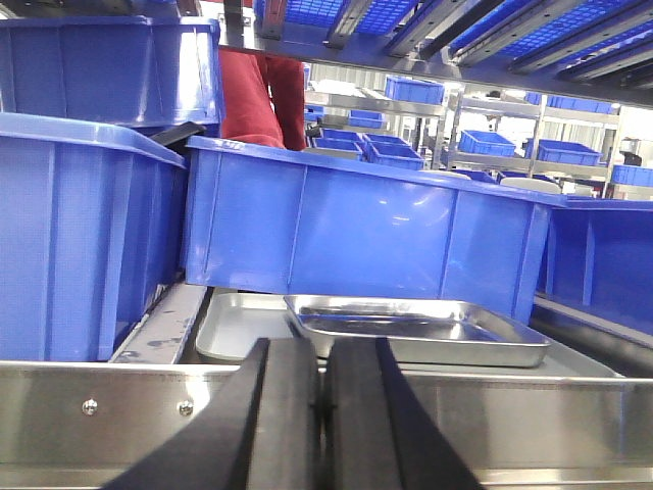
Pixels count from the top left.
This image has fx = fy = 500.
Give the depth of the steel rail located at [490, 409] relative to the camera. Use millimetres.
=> Around 349mm
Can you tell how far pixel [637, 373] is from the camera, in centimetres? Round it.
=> Around 55cm
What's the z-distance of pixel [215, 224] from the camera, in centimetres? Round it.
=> Around 58cm
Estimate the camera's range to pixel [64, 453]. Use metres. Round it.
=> Around 0.31m
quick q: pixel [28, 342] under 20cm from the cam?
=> No
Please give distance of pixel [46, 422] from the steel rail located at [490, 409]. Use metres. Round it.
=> Around 0.28m
